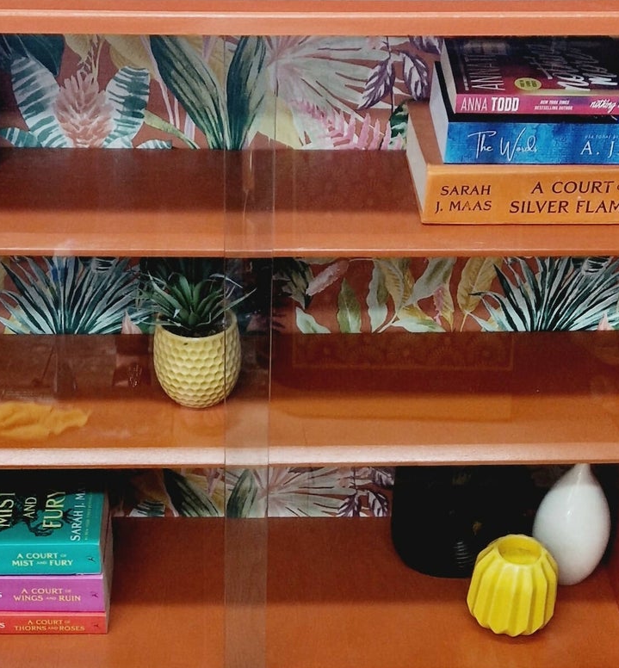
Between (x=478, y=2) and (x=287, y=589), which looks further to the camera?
(x=287, y=589)

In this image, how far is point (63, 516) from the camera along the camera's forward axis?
1.80m

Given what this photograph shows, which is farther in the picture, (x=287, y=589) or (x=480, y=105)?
(x=287, y=589)

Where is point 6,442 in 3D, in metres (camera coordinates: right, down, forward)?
(-0.37, 0.13, 1.67)

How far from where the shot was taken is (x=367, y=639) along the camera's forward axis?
1.84 meters

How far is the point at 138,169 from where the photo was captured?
5.32 feet

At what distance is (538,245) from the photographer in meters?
1.54

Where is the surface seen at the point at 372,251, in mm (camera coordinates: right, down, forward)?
(69, -90, 1516)

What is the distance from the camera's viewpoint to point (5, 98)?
1.61 m

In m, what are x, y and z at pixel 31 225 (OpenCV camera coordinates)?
(-0.31, -0.12, 1.52)

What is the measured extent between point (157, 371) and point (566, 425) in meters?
0.51

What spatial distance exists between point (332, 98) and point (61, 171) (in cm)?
33

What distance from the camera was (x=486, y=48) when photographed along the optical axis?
1505 mm

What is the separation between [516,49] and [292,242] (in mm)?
318

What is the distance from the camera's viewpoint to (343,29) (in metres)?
1.38

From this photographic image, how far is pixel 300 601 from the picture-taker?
187 centimetres

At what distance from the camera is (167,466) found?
1658 millimetres

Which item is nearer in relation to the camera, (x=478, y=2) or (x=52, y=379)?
(x=478, y=2)

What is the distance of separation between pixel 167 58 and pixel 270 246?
241 mm

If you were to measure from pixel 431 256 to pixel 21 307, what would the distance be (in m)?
0.53

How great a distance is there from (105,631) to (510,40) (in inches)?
36.7
